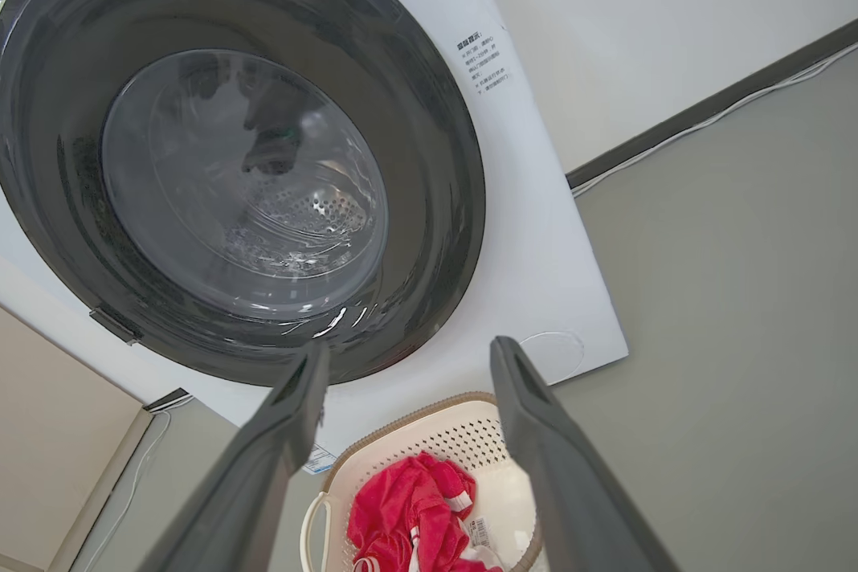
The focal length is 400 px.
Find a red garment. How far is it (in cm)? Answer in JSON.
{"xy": [402, 514], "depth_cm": 48.9}
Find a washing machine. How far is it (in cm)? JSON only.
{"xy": [238, 175], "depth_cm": 43.2}
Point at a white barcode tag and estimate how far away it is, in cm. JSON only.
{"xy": [477, 526], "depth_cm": 50.1}
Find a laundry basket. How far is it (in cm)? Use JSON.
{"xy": [452, 430], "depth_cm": 52.3}
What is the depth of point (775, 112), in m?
0.692
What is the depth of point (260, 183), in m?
0.437
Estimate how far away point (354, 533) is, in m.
0.502
